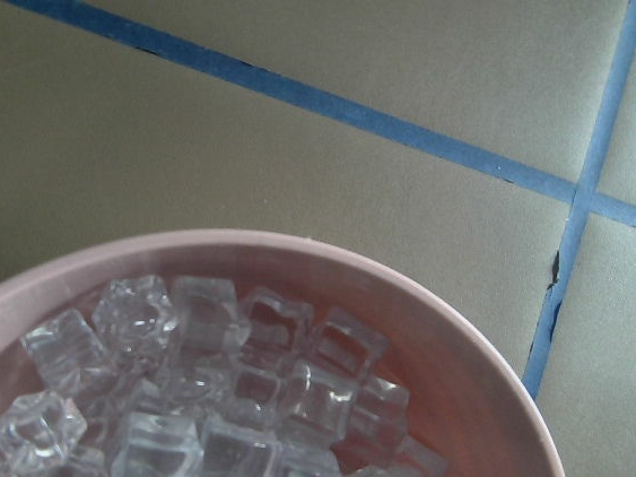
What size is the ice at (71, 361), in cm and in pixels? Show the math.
Actual span ≈ 2.7 cm
Opposite edges: (49, 322), (92, 396)
Span in pixels = sqrt((92 - 49)^2 + (396 - 322)^2) = 86 px
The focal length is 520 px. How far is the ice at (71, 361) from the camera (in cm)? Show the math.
Distance = focal length * actual span / span in pixels = 520 * 2.7 / 86 = 16.3 cm
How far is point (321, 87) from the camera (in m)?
0.226
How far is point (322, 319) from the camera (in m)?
0.180
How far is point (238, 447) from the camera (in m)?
0.168
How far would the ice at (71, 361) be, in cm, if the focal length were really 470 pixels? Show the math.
Distance = focal length * actual span / span in pixels = 470 * 2.7 / 86 = 14.8 cm
